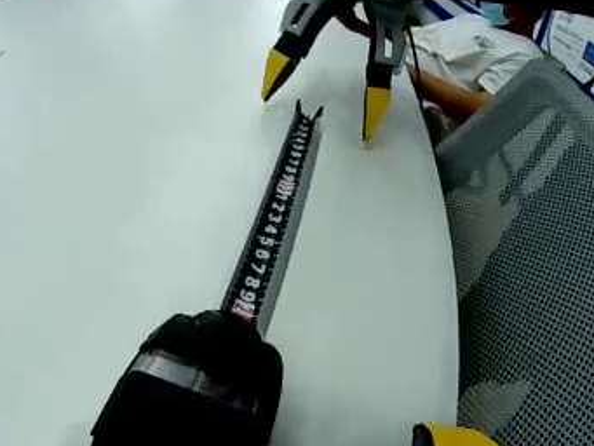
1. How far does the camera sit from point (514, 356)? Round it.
8 in
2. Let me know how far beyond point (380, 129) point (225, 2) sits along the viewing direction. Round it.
11 in
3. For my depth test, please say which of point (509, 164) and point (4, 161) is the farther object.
point (509, 164)
